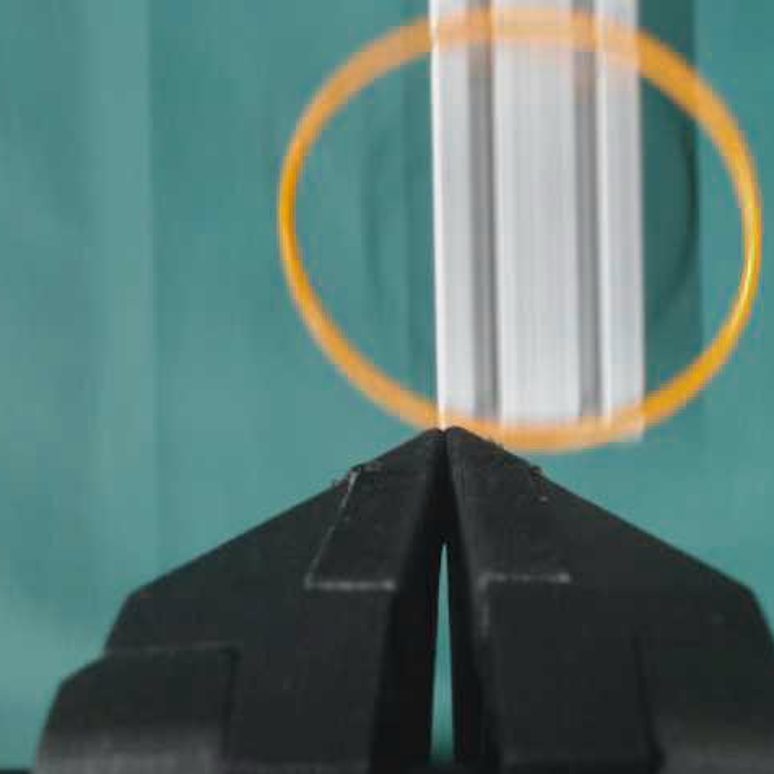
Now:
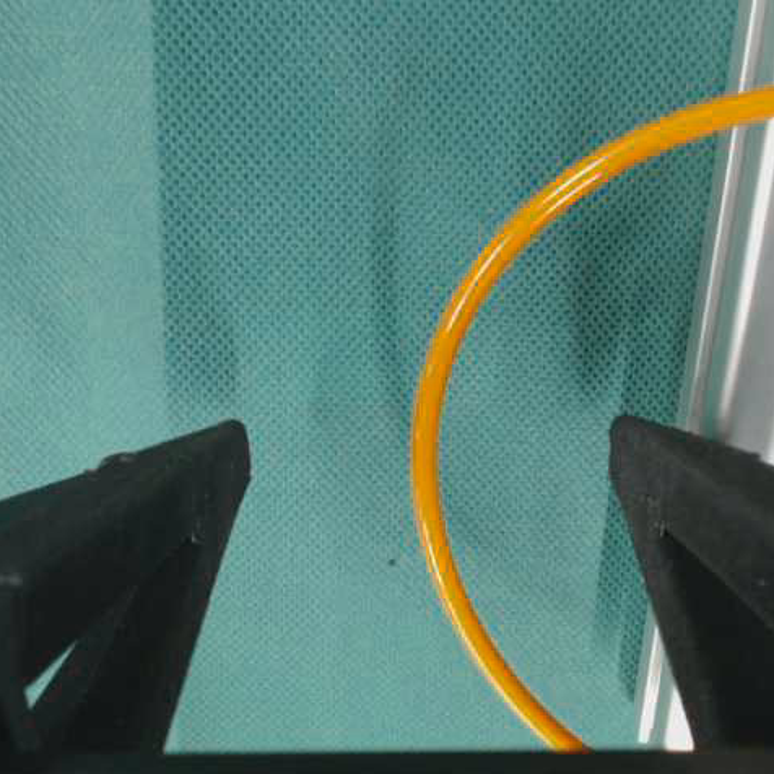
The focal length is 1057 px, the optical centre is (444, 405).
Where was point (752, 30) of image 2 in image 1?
out of view
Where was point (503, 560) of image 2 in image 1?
[344, 304]
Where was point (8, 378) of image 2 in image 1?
[45, 213]
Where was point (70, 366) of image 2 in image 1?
[81, 202]
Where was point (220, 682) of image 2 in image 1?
[174, 419]
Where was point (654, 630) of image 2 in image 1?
[435, 324]
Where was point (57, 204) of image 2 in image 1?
[76, 106]
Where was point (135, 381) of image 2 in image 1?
[119, 208]
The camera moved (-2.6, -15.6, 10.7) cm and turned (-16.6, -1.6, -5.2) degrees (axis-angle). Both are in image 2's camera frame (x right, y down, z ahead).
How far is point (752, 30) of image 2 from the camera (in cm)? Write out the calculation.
Same point in image 1: out of view, so can't triangulate
Depth ≈ 15.0 cm
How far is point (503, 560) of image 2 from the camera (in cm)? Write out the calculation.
Same point in image 1: (344, 304)
Lens distortion: small
Without the rotation = (344, 304) rotated by (16.6, 1.6, 5.2) degrees = (392, -31)
Disparity in y = -31 − 560 = -591 px
Pixels from centre = -31 − 405 = -436 px
Depth = (focal length × move down − pixels from centre × move ahead) / disparity = (1057 × (-15.6) − (-436) × 10.7) / (-591) = (-16489.2 − (-4665.2)) / (-591) = -11824 / (-591) = 20.0 cm
